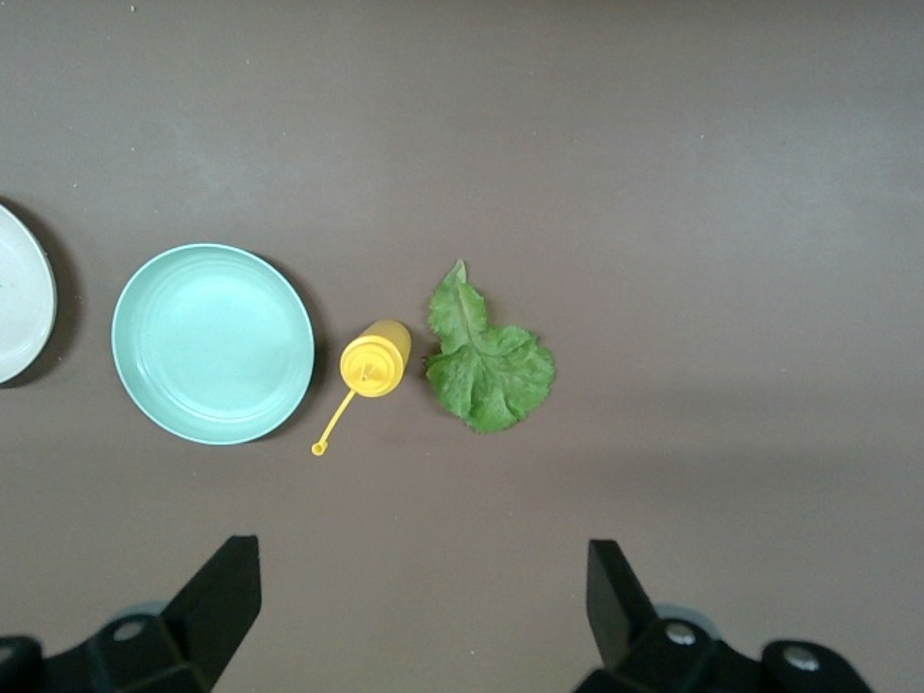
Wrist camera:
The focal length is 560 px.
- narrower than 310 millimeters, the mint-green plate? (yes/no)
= Yes
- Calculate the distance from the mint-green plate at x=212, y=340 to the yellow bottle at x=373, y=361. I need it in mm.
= 240
